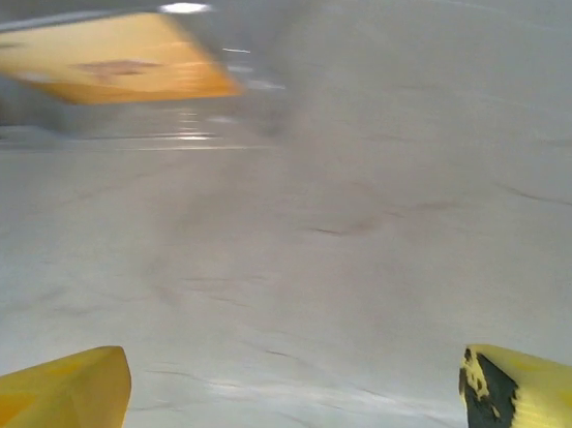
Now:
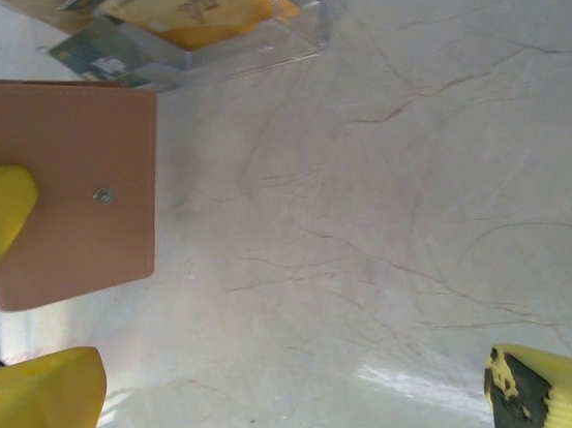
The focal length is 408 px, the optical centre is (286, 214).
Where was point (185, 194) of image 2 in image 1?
[63, 285]
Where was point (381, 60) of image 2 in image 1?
[345, 168]
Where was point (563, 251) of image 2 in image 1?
hidden
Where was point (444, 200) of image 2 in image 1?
[417, 325]
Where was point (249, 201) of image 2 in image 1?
[166, 303]
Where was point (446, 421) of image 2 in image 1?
out of view
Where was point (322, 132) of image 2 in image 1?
[269, 236]
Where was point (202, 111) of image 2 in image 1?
[90, 182]
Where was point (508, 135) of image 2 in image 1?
[484, 269]
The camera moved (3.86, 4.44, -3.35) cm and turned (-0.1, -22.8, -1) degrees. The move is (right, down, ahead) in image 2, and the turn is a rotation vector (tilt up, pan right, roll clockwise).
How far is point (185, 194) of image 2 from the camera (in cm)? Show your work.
In image 1: (63, 285)
Lens distortion: small
Corrected for the turn = (63, 285) rotated by (0.1, 22.8, 1) degrees = (243, 274)
Disparity in y = 274 − 194 = 80 px
Pixels from centre = 274 − 214 = 60 px
Depth = (focal length × move down − pixels from centre × move ahead) / disparity = (408 × 4.44 − 60 × (-3.35)) / 80 = (1811.52 − (-201)) / 80 = 2012.52 / 80 = 25.2 cm
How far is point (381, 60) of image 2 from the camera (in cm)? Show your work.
In image 1: (345, 168)
Lens distortion: small
Corrected for the turn = (345, 168) rotated by (0.1, 22.8, 1) degrees = (532, 163)
Disparity in x = 532 − 381 = 151 px
Pixels from centre = 532 − 286 = 246 px
Depth = (focal length × move right − pixels from centre × move ahead) / disparity = (408 × 3.86 − 246 × (-3.35)) / 151 = (1574.88 − (-824.1)) / 151 = 2398.98 / 151 = 15.9 cm
